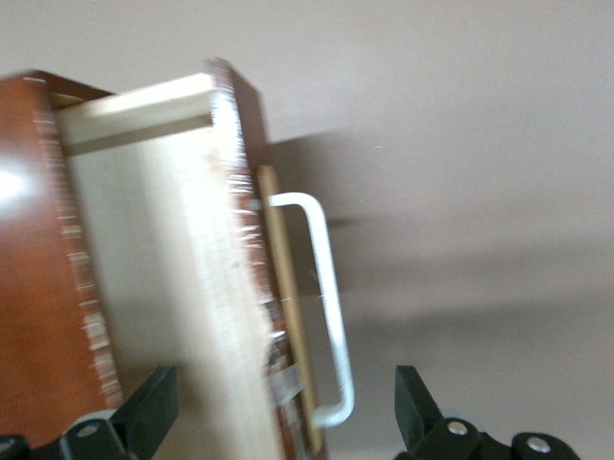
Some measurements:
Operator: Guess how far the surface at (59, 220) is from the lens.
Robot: I'd estimate 0.212 m.
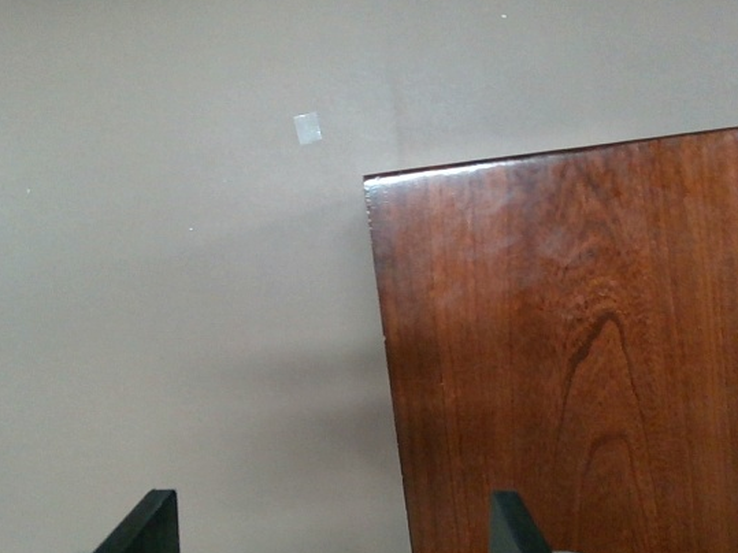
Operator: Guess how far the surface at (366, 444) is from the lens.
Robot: I'd estimate 0.597 m.
